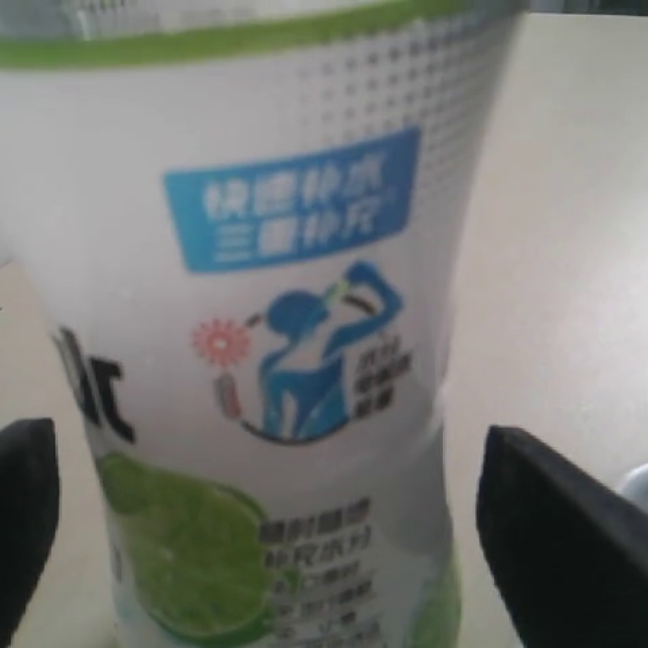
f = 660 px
(1) If a grayscale depth render shows close things white and distant things black, which would be whiter, the bottle at [224, 182] or the lime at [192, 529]?
Solution: The bottle.
(2) A rope from the camera is just long enough to reach the lime. Would it reach the bottle at [224, 182] too?
Solution: Yes.
(3) If a hand at the photo's centre reaches for the lime, does it go left or right?
Solution: Left.
